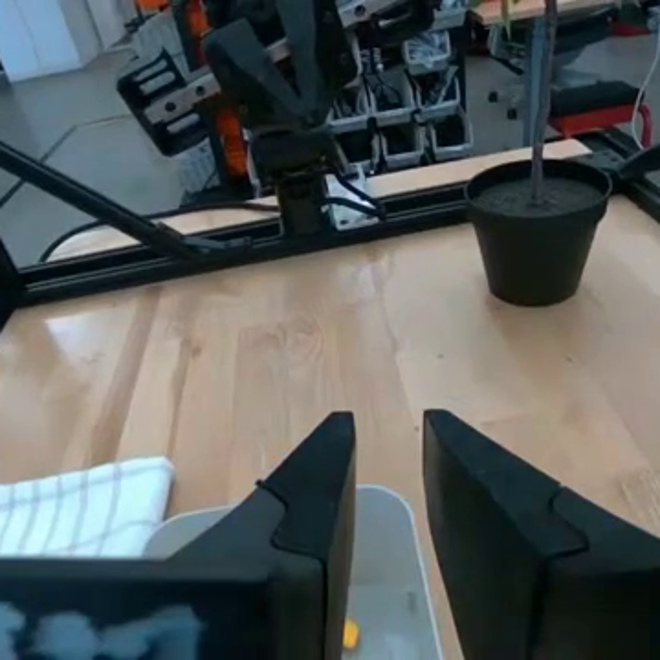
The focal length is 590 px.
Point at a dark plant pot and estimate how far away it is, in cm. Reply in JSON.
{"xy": [532, 237], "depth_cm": 48.3}
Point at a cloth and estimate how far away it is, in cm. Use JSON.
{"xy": [79, 514], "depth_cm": 41.0}
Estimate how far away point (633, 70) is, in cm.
371.3
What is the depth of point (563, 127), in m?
2.732
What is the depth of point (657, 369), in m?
0.448
